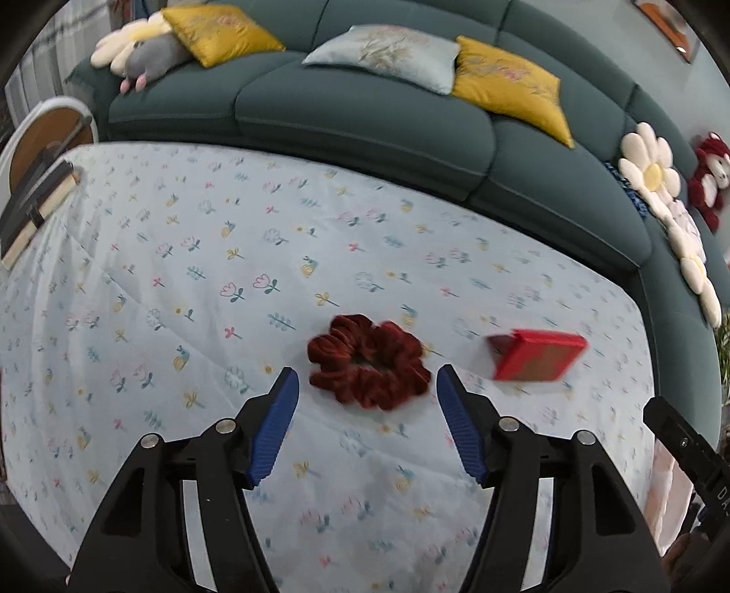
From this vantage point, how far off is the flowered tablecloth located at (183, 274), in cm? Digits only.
21.9
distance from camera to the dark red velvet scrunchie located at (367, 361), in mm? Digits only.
201
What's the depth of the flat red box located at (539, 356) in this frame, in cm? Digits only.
20.3
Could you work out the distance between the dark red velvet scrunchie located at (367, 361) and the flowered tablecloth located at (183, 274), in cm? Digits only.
18.4
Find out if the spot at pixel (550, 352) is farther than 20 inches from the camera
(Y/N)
N
